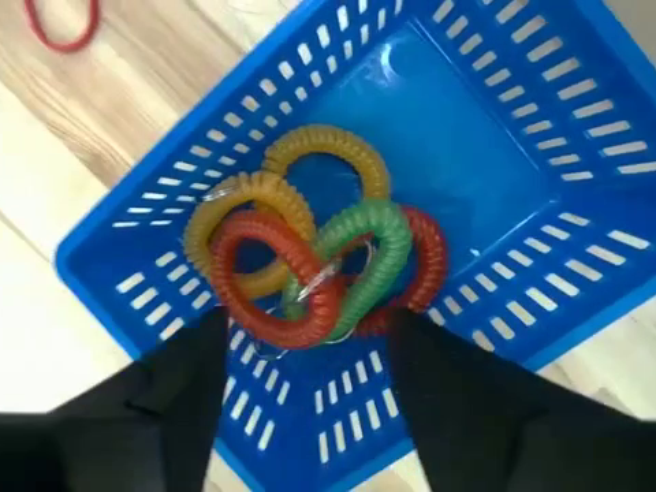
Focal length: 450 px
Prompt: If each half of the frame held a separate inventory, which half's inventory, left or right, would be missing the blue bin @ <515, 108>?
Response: Left.

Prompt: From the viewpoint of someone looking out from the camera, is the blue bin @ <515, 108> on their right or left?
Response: Right.

